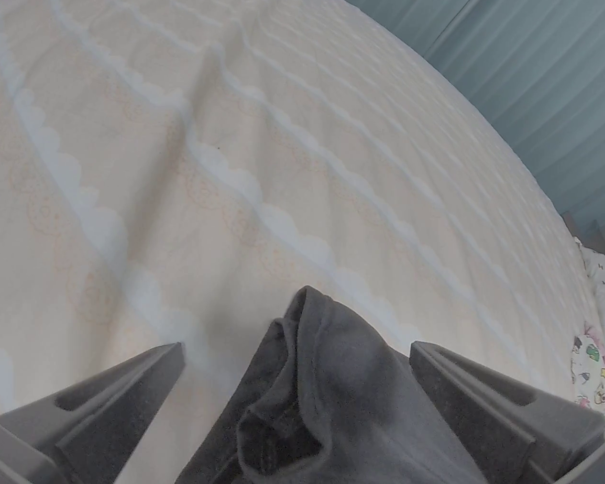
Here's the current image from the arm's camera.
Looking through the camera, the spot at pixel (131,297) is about 8.6 cm away.
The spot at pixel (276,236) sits 13.2 cm from the camera.
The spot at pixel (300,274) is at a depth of 12.9 cm.
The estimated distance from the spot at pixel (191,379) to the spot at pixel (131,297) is 4.0 cm.
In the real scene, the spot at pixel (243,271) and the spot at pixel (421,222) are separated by 16.2 cm, point to point.
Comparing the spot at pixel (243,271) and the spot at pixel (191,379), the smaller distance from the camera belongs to the spot at pixel (191,379).
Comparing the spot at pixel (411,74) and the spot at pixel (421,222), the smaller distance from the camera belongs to the spot at pixel (421,222).
